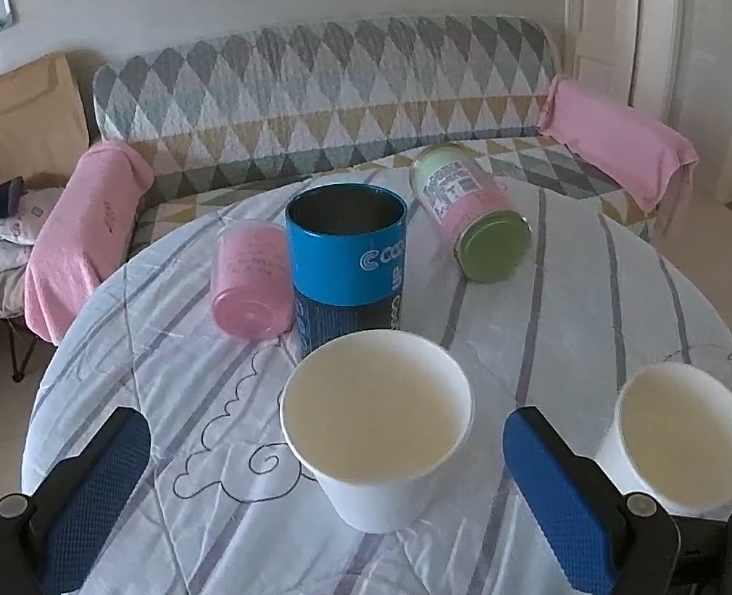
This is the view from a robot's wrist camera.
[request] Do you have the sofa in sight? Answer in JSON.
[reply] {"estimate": true}
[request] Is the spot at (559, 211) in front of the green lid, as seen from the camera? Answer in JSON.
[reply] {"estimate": false}
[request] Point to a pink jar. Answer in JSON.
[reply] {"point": [253, 282]}
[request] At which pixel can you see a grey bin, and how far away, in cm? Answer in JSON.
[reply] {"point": null, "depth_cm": null}
